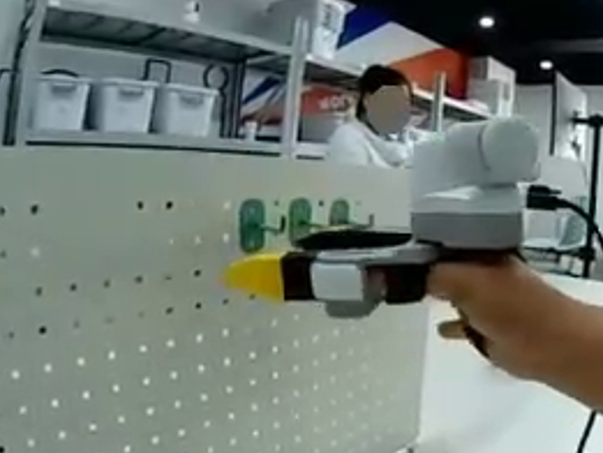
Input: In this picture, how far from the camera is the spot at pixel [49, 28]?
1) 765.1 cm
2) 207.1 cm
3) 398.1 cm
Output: 2
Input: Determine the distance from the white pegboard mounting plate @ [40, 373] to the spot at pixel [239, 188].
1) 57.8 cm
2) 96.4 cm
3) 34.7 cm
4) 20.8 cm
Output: 4
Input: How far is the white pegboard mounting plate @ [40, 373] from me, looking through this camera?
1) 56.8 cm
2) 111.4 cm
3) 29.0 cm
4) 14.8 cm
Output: 3
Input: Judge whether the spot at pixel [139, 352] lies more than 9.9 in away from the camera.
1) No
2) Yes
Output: 2
